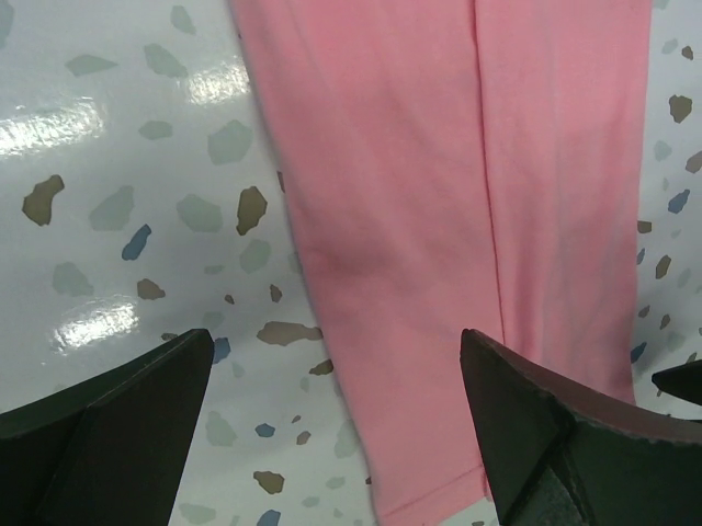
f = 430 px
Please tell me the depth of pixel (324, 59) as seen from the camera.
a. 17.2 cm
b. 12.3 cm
a. 17.2 cm
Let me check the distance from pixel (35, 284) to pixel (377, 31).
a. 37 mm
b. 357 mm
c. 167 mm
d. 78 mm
c. 167 mm
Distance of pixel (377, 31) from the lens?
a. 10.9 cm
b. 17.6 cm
b. 17.6 cm
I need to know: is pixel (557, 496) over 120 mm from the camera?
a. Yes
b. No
b. No
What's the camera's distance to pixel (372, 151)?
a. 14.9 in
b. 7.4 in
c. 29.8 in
b. 7.4 in
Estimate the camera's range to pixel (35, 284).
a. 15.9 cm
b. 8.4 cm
a. 15.9 cm
